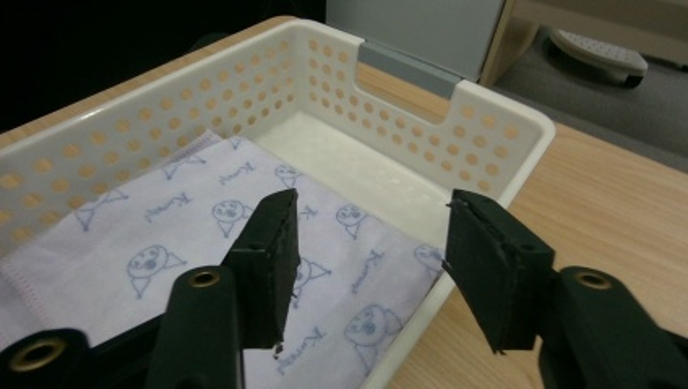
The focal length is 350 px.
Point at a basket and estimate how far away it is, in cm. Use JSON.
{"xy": [273, 91], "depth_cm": 29.1}
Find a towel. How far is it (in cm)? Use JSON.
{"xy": [86, 279], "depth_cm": 18.3}
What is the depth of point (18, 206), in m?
0.188
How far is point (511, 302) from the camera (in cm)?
7.2
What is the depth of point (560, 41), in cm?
146.5
